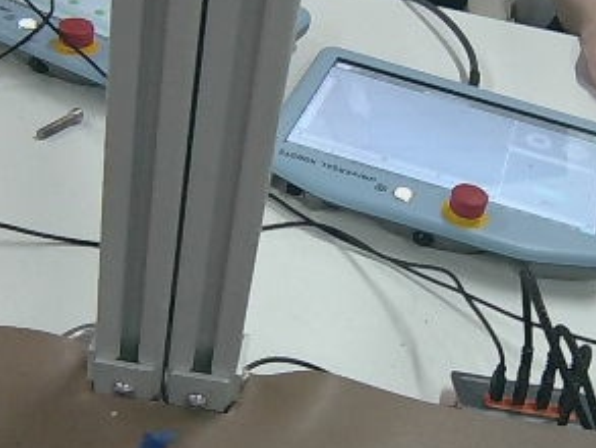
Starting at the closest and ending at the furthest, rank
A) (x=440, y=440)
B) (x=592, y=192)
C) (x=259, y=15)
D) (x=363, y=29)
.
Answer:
(x=259, y=15) < (x=440, y=440) < (x=592, y=192) < (x=363, y=29)

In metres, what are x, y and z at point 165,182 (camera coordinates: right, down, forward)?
(-0.050, -0.016, 0.370)

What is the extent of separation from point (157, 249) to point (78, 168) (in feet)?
1.25

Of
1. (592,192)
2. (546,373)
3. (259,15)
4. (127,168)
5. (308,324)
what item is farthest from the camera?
(592,192)

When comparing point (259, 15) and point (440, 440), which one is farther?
point (440, 440)

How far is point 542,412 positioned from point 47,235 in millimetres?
361

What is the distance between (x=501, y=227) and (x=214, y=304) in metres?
0.36

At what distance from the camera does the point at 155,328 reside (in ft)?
1.37

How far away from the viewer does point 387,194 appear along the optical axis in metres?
0.73

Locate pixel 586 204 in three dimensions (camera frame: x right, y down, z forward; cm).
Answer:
(23.9, -1.6, 76.2)

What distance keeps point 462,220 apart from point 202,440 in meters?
0.34

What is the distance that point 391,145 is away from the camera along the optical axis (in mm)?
785

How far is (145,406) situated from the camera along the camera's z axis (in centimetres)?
44.1

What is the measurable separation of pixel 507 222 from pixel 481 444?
29.5cm

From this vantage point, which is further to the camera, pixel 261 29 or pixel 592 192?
pixel 592 192

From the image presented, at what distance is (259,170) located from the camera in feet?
1.19

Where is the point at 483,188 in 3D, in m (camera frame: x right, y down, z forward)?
(0.151, -0.029, 0.760)

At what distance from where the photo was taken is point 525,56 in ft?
3.39

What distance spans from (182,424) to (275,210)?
32.5 cm

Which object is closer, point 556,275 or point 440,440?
point 440,440

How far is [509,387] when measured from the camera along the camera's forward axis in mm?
600

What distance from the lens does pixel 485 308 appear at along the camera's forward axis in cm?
69.2

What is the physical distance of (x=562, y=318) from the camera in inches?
27.50
